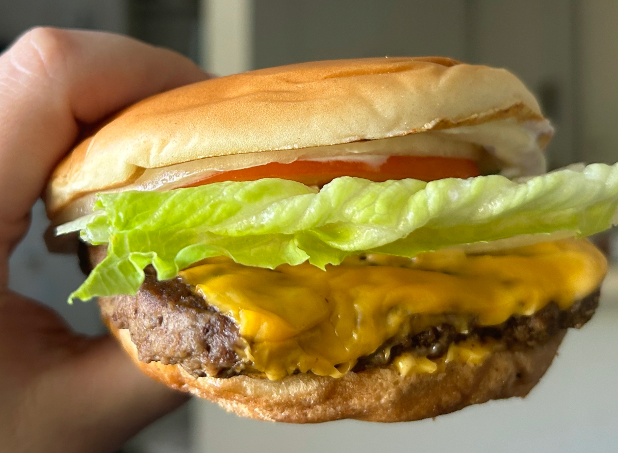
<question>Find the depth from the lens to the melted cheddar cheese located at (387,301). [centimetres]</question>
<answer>12.6 centimetres</answer>
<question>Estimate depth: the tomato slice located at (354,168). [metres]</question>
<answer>0.131 metres</answer>
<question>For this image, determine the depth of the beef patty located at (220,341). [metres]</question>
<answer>0.124 metres</answer>
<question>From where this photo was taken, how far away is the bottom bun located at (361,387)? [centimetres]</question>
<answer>13.1 centimetres</answer>
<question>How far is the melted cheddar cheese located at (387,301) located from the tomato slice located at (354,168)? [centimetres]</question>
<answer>2.7 centimetres</answer>
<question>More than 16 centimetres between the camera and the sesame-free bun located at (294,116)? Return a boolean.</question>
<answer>false</answer>
